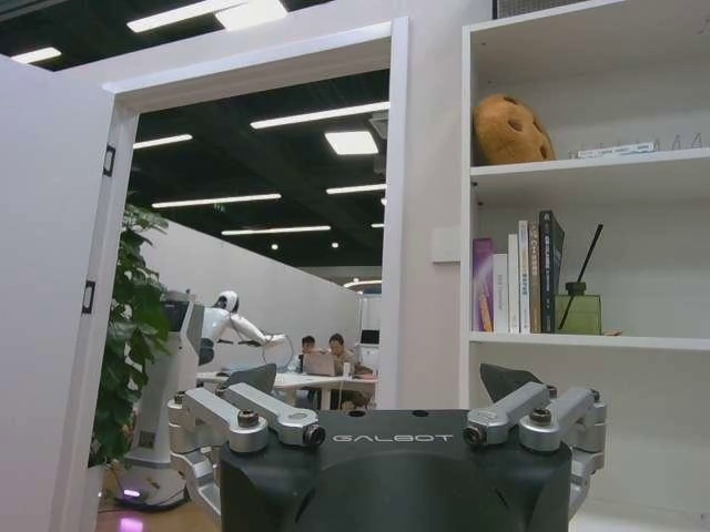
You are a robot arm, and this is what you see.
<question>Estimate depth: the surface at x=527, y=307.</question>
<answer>Approximately 0.870m.</answer>
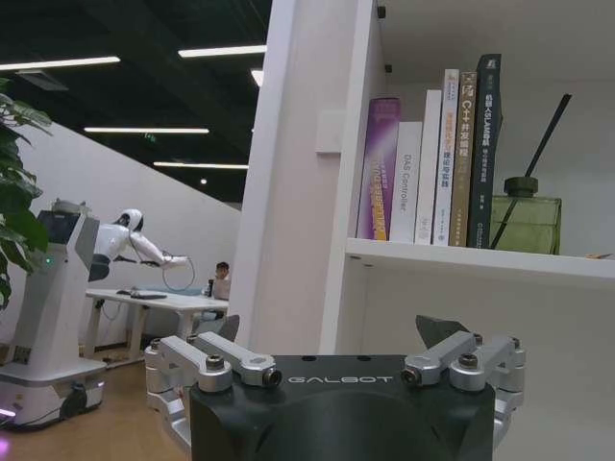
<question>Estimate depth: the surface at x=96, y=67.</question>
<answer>Approximately 5.291m.</answer>
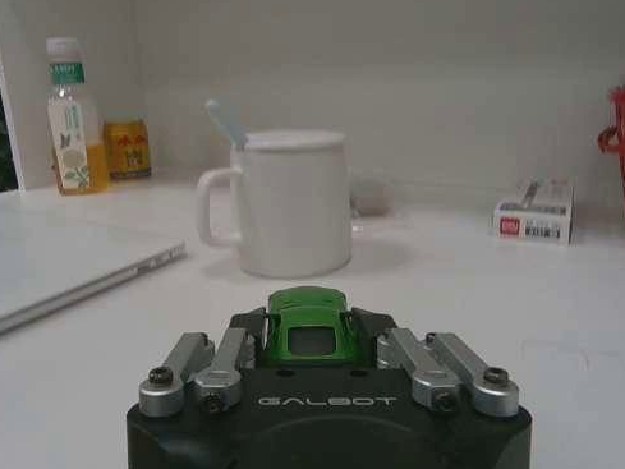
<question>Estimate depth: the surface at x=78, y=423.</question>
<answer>Approximately 0.205m.</answer>
